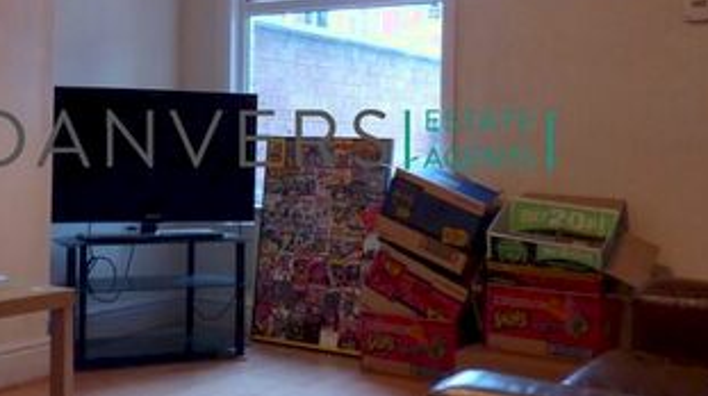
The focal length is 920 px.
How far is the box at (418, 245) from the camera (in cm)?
369.0
